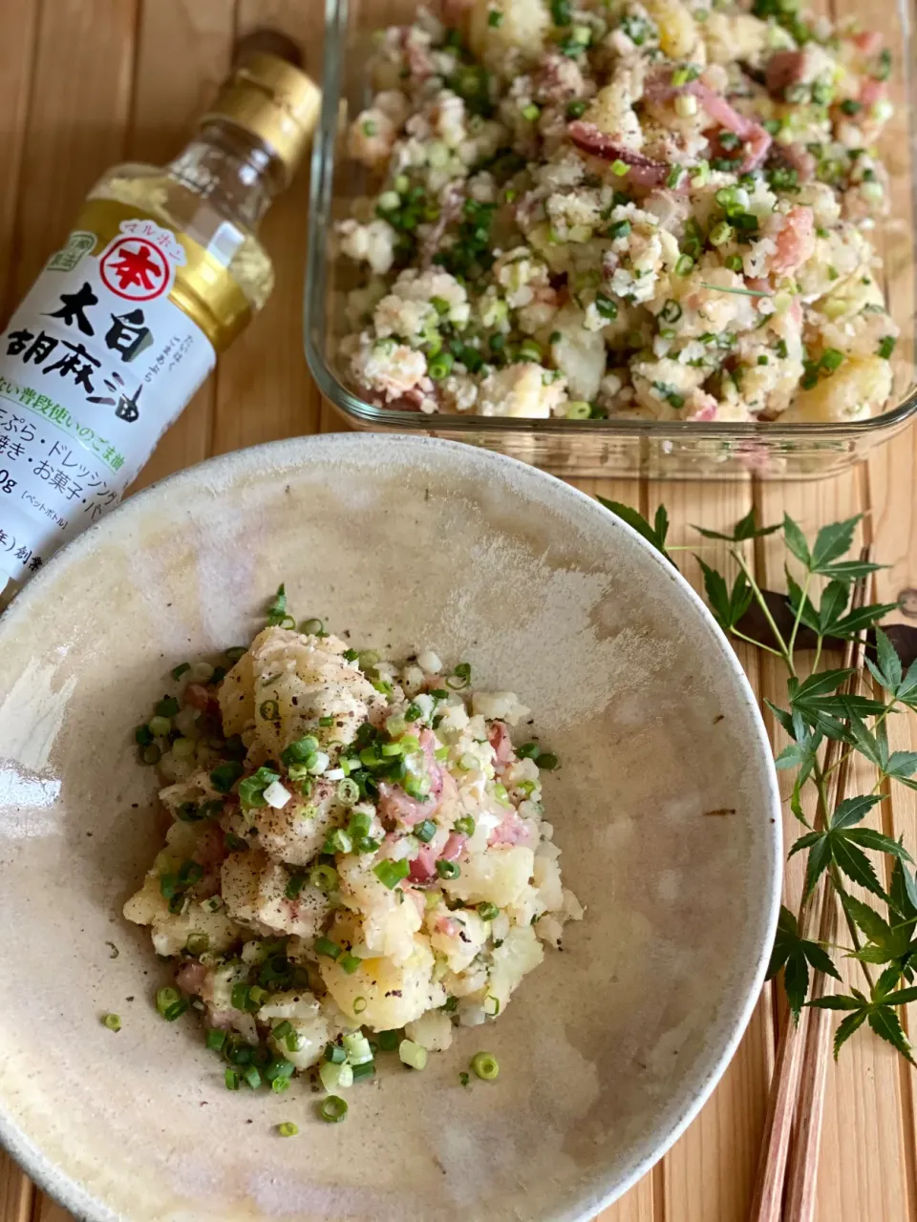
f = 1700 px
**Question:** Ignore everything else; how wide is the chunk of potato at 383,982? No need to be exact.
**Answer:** Something like 27 millimetres.

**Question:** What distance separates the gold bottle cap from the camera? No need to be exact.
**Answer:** 524 millimetres.

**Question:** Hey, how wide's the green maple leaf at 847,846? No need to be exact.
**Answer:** Approximately 28 millimetres.

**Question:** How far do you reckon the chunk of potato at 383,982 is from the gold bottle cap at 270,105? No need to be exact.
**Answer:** Straight line: 267 millimetres.

